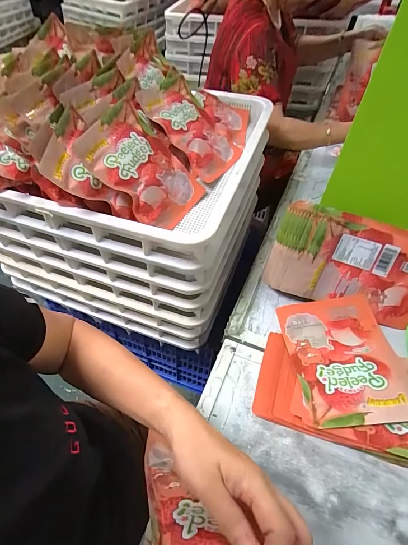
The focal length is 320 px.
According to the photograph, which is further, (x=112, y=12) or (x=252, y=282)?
(x=112, y=12)

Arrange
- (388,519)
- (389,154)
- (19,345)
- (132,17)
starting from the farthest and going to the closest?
(132,17), (389,154), (388,519), (19,345)

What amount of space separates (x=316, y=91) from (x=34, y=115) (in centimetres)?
106.4

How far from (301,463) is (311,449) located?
0.090 feet

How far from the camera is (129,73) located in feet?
2.099

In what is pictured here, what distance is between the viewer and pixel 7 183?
575 mm

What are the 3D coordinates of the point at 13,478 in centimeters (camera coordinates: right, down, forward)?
(-14.7, 15.9, 21.4)

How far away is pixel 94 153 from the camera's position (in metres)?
0.527

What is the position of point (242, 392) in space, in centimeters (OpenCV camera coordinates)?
(6.1, 21.1, 54.8)

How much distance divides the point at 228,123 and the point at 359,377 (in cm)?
58.2

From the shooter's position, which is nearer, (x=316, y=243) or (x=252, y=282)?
(x=316, y=243)

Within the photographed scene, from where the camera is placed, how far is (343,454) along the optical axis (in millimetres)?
494

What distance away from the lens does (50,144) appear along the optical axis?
50.3 centimetres

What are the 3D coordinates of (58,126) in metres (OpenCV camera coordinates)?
(-0.250, -0.242, 0.526)

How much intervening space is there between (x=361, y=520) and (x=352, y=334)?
0.279 meters

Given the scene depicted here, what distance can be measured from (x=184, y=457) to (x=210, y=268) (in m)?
0.366

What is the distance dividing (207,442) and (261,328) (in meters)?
0.378

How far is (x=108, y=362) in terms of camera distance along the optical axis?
362 mm

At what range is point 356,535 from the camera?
42.9 cm

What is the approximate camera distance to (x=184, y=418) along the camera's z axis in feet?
0.990

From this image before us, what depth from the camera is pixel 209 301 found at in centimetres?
69.1

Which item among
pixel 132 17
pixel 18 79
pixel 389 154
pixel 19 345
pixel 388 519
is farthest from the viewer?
pixel 132 17

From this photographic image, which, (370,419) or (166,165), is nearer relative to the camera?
(370,419)
